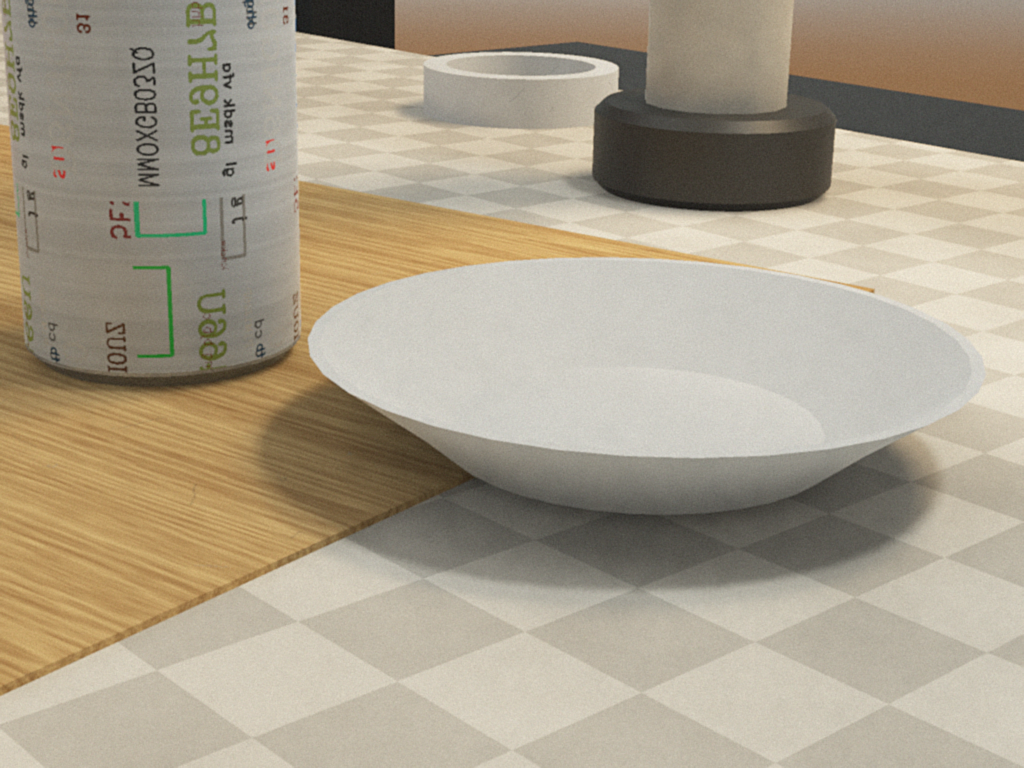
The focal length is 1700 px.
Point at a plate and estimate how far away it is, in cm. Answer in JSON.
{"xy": [645, 377], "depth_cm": 43.9}
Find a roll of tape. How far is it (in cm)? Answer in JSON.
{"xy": [516, 93], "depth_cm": 81.5}
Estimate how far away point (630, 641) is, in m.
0.310
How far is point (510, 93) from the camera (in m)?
0.815
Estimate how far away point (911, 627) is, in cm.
31.8
